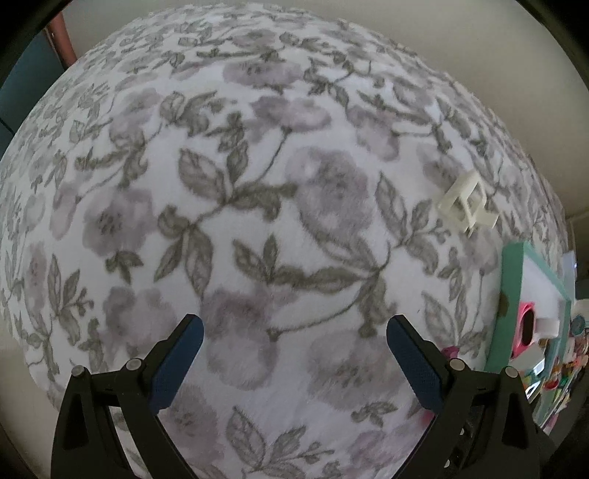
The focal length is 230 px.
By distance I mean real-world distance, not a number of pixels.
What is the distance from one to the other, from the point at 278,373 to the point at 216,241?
0.299 ft

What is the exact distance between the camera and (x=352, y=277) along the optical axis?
0.143 meters

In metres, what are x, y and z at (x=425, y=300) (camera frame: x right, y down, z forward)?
(0.098, 0.035, 0.146)

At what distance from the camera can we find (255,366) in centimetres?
12.4

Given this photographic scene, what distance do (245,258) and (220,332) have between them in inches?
1.92

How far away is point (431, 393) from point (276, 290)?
102 millimetres

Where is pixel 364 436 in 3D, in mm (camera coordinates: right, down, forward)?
(52, 134, 120)

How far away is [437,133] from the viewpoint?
185 millimetres

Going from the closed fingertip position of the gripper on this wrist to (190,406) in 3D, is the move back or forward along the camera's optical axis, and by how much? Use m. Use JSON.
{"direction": "back", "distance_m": 0.019}

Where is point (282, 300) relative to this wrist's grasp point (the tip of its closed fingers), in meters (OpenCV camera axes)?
(-0.006, -0.006, 0.004)

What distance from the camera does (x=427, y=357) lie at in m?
0.070

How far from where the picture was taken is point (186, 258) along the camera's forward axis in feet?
0.434

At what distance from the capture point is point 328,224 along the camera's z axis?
0.148 m

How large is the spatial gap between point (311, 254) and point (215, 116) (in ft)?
0.455

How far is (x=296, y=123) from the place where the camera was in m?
0.163

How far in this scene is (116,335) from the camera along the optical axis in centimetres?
11.4

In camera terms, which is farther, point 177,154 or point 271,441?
point 177,154

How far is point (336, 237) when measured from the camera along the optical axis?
14.7 centimetres

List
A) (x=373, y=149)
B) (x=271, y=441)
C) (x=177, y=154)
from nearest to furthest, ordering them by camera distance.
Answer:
(x=271, y=441), (x=177, y=154), (x=373, y=149)

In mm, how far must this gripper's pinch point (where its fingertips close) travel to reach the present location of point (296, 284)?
17

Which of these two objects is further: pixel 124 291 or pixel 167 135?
pixel 167 135

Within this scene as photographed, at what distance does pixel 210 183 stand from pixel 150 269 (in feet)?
0.234

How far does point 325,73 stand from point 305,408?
28.7 cm

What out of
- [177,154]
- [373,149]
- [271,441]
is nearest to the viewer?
[271,441]

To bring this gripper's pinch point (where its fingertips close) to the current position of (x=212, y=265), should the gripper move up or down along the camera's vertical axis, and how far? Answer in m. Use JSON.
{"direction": "up", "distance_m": 0.027}

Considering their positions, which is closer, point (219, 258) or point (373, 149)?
point (219, 258)

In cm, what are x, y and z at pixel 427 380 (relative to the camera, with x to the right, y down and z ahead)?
(5.1, 4.8, 6.5)
